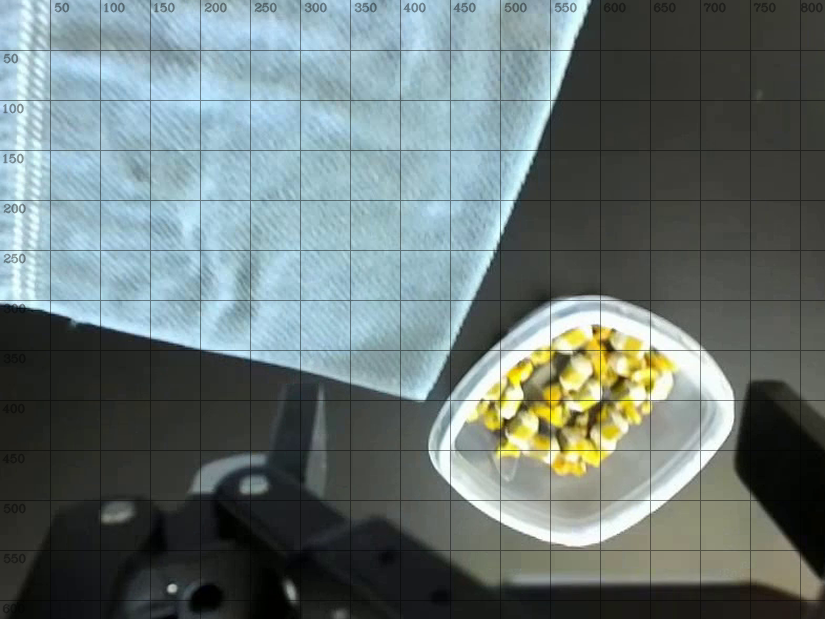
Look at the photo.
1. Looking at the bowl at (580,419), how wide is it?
17.3 cm
